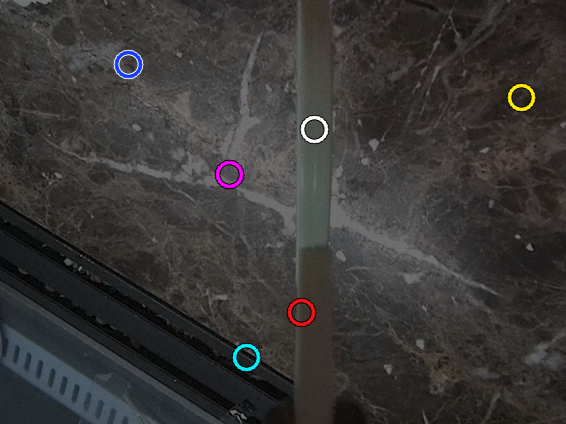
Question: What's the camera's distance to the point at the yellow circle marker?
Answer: 8.7 inches

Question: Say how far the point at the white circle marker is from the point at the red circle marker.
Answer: 1.3 inches

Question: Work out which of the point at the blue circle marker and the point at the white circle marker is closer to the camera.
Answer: the point at the white circle marker

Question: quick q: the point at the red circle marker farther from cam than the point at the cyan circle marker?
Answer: no

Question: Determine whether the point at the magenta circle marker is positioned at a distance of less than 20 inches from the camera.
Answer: yes

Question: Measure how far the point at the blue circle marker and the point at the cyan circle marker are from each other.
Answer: 7.5 inches

